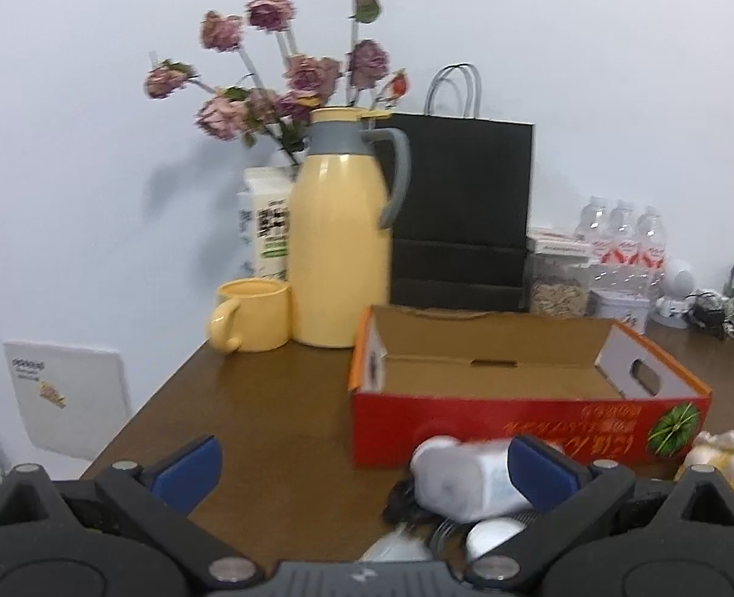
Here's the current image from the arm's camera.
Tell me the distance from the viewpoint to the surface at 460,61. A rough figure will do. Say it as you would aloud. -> twenty-eight inches
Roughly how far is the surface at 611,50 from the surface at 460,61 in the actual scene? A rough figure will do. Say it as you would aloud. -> twelve inches
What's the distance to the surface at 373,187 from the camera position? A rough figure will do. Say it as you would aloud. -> twenty-two inches
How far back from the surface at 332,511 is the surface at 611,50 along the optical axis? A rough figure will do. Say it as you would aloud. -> fifteen inches
